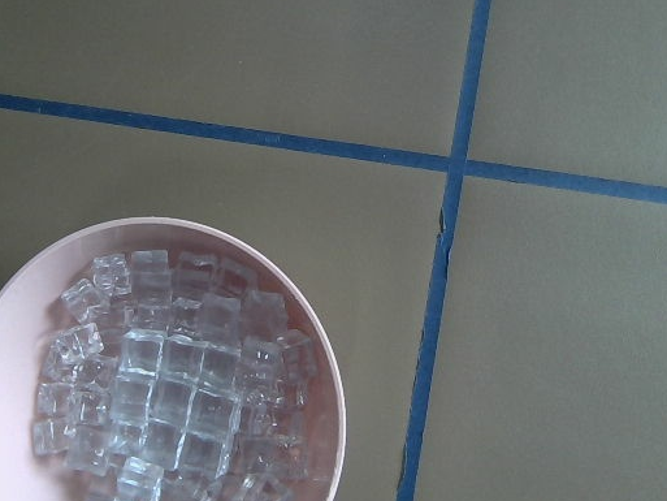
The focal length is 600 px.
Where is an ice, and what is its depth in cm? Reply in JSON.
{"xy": [83, 298], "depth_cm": 35.8}
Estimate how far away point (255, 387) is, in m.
0.342
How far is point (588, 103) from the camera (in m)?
0.381
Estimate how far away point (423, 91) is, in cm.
39.4
